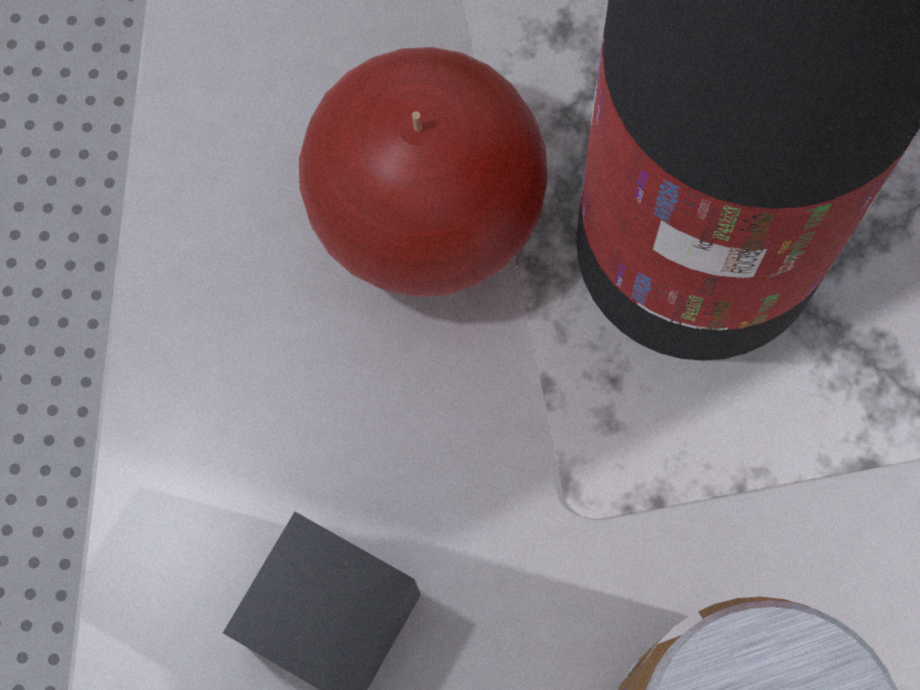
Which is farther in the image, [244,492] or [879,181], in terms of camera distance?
[244,492]

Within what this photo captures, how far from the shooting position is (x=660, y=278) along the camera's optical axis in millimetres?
493

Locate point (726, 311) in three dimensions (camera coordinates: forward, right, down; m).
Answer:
(0.506, 0.084, -0.010)

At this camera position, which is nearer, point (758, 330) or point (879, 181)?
point (879, 181)

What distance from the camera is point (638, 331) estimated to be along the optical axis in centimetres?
55.5

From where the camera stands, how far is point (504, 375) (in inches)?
22.37

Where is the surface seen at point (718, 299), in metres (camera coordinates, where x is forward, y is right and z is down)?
(0.495, 0.079, -0.014)

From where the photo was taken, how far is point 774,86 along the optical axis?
348mm

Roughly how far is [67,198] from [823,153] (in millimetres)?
976

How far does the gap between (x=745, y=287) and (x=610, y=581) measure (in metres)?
0.12

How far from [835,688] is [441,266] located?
0.597ft

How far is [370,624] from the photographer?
50.3cm

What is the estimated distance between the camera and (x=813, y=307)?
0.57 m

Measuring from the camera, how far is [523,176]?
52.0 cm

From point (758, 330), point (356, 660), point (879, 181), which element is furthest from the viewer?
point (758, 330)

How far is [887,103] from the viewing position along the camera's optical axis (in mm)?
357

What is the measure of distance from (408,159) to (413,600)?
0.478 ft

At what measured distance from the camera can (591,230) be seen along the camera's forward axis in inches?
20.54

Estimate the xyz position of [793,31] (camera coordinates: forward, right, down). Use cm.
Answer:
(33.3, 6.9, -6.5)

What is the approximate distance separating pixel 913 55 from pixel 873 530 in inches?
9.83

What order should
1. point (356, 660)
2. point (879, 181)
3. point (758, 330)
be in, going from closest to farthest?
point (879, 181)
point (356, 660)
point (758, 330)

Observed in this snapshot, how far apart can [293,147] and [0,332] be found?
0.72m
